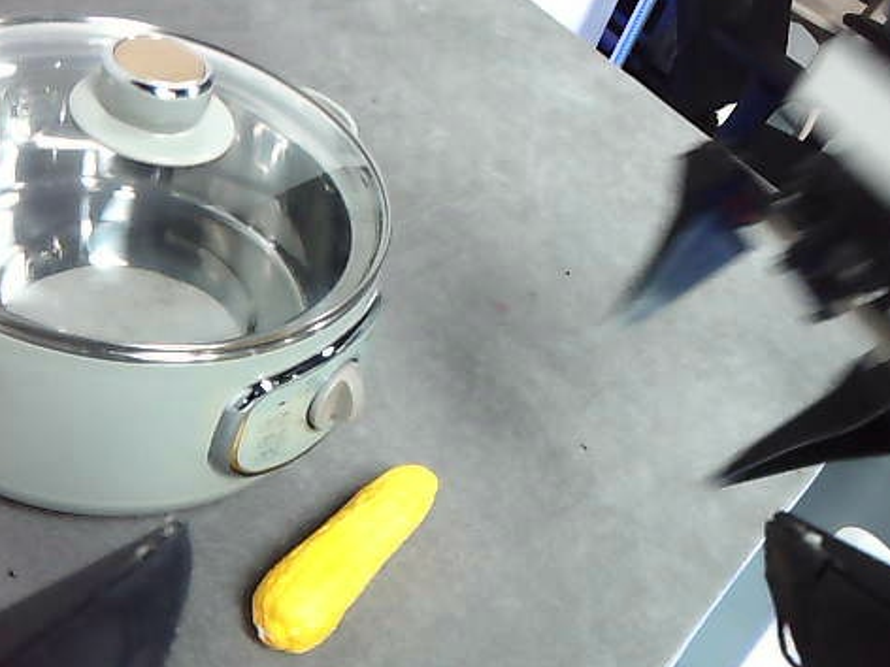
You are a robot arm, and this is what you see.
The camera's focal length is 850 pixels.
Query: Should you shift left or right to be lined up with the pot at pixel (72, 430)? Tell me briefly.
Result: My answer: left.
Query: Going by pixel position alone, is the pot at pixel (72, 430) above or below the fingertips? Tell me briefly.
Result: The pot at pixel (72, 430) appears above the fingertips in the photo.
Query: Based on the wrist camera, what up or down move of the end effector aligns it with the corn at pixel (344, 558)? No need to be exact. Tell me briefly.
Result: Just 17 centimeters down.
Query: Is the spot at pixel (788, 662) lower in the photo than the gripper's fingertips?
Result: Yes.
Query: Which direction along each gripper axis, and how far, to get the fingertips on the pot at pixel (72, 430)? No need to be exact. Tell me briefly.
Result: Shift 17 centimeters left, 8 centimeters down and 21 centimeters forward.
